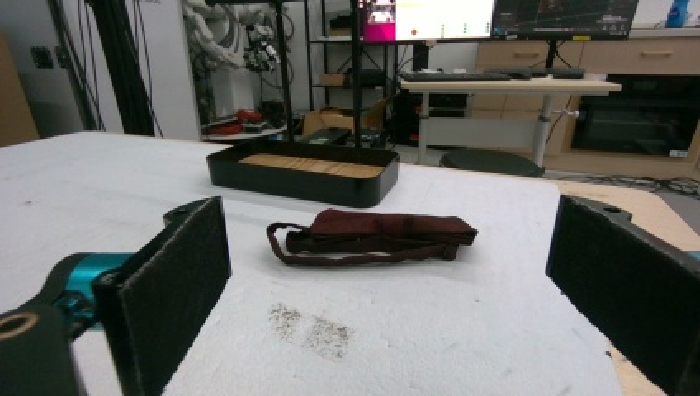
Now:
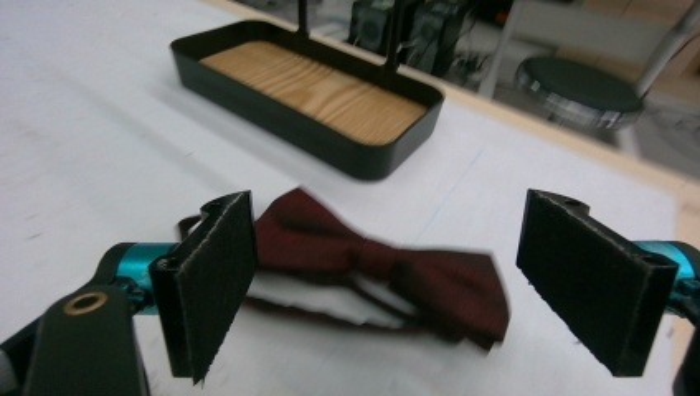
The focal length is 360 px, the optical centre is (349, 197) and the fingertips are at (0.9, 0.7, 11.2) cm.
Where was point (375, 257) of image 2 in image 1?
[392, 220]
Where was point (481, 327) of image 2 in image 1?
[463, 230]
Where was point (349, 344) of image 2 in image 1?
[391, 270]
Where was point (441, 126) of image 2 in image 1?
[401, 177]
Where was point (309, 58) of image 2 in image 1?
[298, 157]
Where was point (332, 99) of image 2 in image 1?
[327, 169]
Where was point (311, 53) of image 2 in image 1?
[299, 154]
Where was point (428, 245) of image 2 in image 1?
[420, 214]
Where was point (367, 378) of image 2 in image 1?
[409, 280]
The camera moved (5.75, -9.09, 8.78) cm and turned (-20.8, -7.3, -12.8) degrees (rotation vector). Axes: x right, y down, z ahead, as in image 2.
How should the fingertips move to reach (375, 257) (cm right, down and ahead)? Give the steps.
In image 1: (392, 220)
Lens distortion: small
With the camera's turn undone = (392, 220) rotated by (20.8, 7.3, 12.8) degrees = (451, 101)
Disparity in y = 101 − 257 = -156 px
Pixels from centre = 101 − 197 = -96 px
Depth = (focal length × move down − pixels from centre × move ahead) / disparity = (360 × (-9.09) − (-96) × 8.78) / (-156) = (-3272.4 − (-842.88)) / (-156) = -2429.52 / (-156) = 15.6 cm
Right of the camera = (x − centre x) × depth / focal length = (375 − 349) × 15.6 / 360 = 1.1 cm
Down from the camera = (y − centre y) × depth / focal length = (257 − 197) × 15.6 / 360 = 2.6 cm
Offset = (right, down, depth) − fingertips = (1.1, 2.6, 15.6) − (0.9, 0.7, 11.2) = (0.2, 1.9, 4.4) cm
Between the fingers? no
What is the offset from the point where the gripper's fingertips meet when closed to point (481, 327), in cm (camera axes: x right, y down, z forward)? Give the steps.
In image 1: (463, 230)
Lens distortion: small
With the camera's turn undone = (463, 230) rotated by (20.8, 7.3, 12.8) degrees = (523, 128)
Disparity in y = 128 − 327 = -199 px
Pixels from centre = 128 − 197 = -69 px
Depth = (focal length × move down − pixels from centre × move ahead) / disparity = (360 × (-9.09) − (-69) × 8.78) / (-199) = (-3272.4 − (-605.82)) / (-199) = -2666.58 / (-199) = 13.4 cm
Right of the camera = (x − centre x) × depth / focal length = (481 − 349) × 13.4 / 360 = 4.9 cm
Down from the camera = (y − centre y) × depth / focal length = (327 − 197) × 13.4 / 360 = 4.8 cm
Offset = (right, down, depth) − fingertips = (4.9, 4.8, 13.4) − (0.9, 0.7, 11.2) = (4.0, 4.1, 2.2) cm
Between the fingers? no
